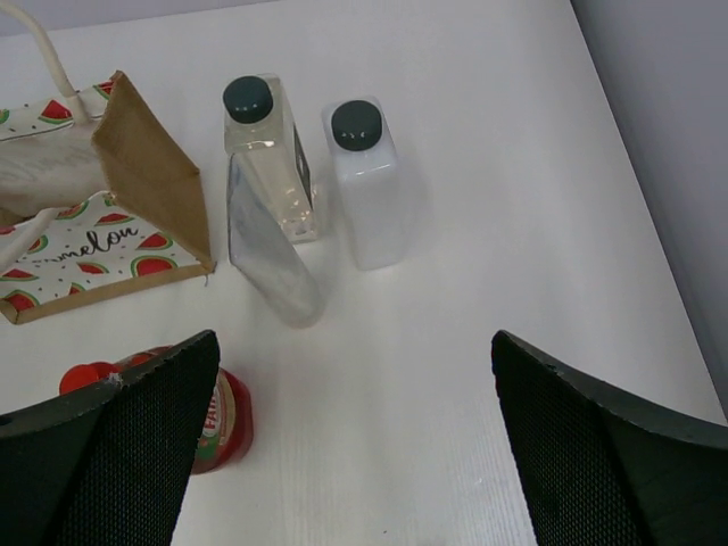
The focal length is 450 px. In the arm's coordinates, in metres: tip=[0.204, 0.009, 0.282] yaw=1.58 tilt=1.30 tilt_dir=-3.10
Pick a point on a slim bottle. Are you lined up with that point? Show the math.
Slim bottle: at (267, 155)
Spot straight below the gripper: (383, 426)
Error right in the image ≈ -0.079 m
Error up in the image ≈ 0.180 m
Image right, in the arm's axes = (cos(yaw), sin(yaw)) = (cos(1.58), sin(1.58)) = (-0.009, 1.000)
Image up, in the arm's axes = (-sin(yaw), cos(yaw)) = (-1.000, -0.009)
Move = error right * image right + error up * image up = -0.079 * (-0.009, 1.000) + 0.180 * (-1.000, -0.009) = (-0.179, -0.081) m
Goal = tip + move = (0.204, 0.009) + (-0.179, -0.081) = (0.025, -0.072) m
Length of the move = sqrt((-0.179)^2 + (-0.081)^2) = 0.196 m
Lined up (within 0.02 m)? 0.196 >= 0.02, so no
